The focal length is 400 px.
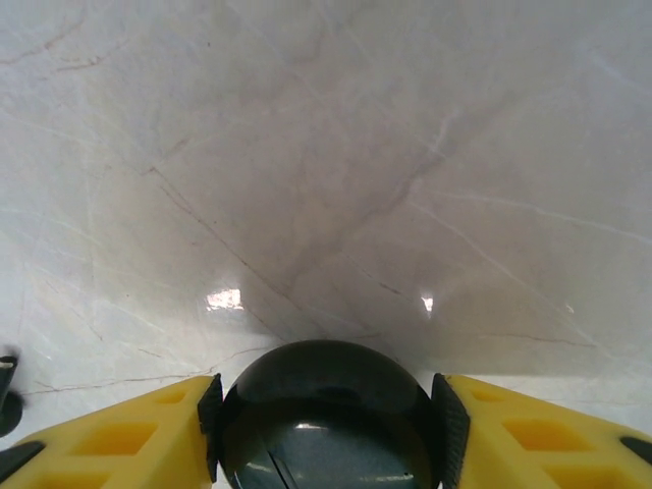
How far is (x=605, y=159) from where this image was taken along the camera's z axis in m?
0.07

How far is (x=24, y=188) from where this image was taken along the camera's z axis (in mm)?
98

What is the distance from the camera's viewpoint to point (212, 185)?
8.9 centimetres

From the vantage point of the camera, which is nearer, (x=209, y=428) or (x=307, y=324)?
(x=209, y=428)

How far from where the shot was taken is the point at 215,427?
0.08 m

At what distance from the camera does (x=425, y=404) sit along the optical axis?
3.30 inches

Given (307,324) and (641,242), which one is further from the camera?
(307,324)

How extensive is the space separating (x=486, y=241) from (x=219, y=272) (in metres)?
0.06

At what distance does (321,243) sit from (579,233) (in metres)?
0.05

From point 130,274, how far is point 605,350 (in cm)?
11.6

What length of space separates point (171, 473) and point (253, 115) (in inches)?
2.57

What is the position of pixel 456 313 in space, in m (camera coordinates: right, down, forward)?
(0.031, 0.015, 0.092)

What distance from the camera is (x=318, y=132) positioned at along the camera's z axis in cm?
8.0

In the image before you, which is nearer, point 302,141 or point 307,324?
point 302,141

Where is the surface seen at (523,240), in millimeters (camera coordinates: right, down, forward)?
(41, -1, 82)

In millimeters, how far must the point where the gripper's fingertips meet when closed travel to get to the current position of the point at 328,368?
16

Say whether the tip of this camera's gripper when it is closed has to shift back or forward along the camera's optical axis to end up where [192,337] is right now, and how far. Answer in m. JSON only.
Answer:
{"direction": "forward", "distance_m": 0.017}

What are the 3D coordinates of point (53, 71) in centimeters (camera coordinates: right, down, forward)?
(-5.7, -3.7, 8.4)

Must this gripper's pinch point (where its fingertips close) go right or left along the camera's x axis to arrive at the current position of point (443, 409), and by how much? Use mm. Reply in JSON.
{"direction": "right", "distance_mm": 24}

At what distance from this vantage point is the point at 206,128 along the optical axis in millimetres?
83

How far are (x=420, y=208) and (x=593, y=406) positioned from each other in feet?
0.22

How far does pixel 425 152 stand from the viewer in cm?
7.8

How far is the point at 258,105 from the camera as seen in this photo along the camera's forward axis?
79 millimetres

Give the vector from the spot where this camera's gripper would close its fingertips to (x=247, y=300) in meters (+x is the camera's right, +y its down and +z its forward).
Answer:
(-0.020, -0.021, 0.008)

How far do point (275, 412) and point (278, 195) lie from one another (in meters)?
0.04
